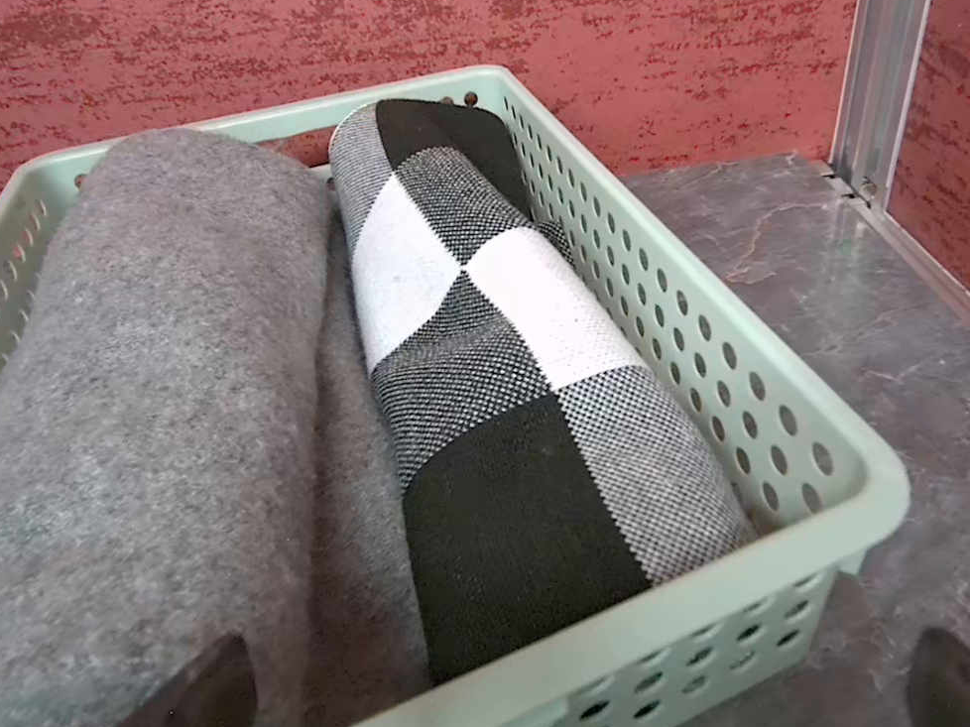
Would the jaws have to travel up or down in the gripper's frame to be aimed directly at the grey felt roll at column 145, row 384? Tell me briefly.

It's down.

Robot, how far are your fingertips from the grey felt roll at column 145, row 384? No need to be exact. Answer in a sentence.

The gap from the gripper tips to the grey felt roll at column 145, row 384 is around 7 in.

